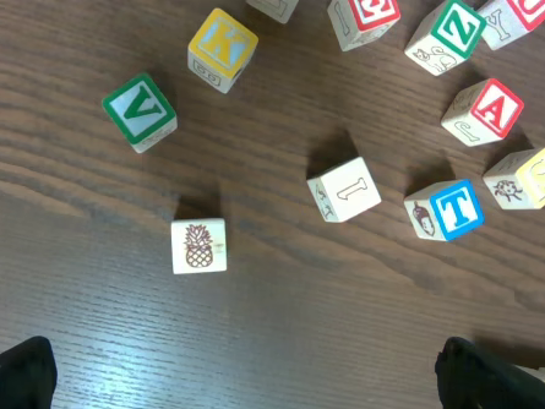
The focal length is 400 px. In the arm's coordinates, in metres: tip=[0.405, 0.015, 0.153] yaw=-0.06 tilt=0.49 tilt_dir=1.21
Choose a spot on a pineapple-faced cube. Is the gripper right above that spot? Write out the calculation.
Pineapple-faced cube: at (200, 245)
Where the gripper would land: (199, 276)
Gap right in the picture ≈ -0.002 m
Gap up in the picture ≈ 0.022 m
Picture right, in the arm's axes = (cos(yaw), sin(yaw)) = (cos(-0.06), sin(-0.06)) = (0.998, -0.060)
Picture up, in the arm's axes = (-sin(yaw), cos(yaw)) = (0.060, 0.998)
Move = gap right × picture right + gap up × picture up = -0.002 × (0.998, -0.060) + 0.022 × (0.060, 0.998) = (-0.001, 0.022) m
Target = tip + move = (0.405, 0.015) + (-0.001, 0.022) = (0.404, 0.037) m
Length of the move = √((-0.001)² + 0.022²) = 0.022 m
Lined up (within 0.02 m)? 0.022 ≥ 0.02, so no
